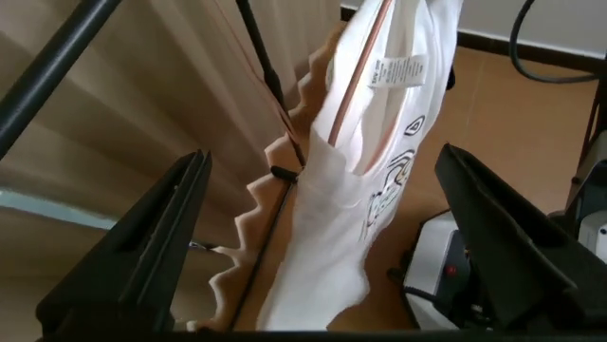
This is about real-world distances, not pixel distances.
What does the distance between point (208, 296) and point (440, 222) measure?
948 millimetres

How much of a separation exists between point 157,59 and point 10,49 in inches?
9.90

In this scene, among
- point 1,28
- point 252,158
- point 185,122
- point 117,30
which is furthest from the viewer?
point 252,158

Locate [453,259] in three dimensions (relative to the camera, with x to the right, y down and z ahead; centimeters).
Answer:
(55.8, 31.5, 111.5)

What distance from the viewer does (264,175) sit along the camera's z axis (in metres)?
1.396

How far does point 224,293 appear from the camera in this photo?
51.85 inches

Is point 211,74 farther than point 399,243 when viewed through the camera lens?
No

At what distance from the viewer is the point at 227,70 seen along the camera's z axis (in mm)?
860

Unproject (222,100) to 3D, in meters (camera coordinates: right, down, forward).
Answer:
(-0.231, -0.215, 0.892)

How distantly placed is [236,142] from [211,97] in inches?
9.75

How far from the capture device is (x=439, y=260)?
111.8 cm

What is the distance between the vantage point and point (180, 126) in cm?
77.7

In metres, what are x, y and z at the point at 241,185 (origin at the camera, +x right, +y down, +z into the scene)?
(-0.240, 0.048, 1.225)

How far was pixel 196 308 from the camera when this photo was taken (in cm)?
116.7

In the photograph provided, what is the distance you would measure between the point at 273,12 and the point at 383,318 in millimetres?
1225

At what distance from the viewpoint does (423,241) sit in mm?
1141

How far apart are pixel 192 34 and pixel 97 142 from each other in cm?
31.1

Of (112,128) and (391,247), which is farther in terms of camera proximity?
(391,247)

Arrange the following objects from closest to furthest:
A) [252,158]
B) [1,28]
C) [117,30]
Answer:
[1,28] < [117,30] < [252,158]

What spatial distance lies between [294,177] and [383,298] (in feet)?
2.131

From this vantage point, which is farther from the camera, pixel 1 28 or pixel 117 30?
pixel 117 30

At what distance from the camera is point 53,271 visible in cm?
60.5

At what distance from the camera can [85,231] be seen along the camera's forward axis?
64.4 centimetres
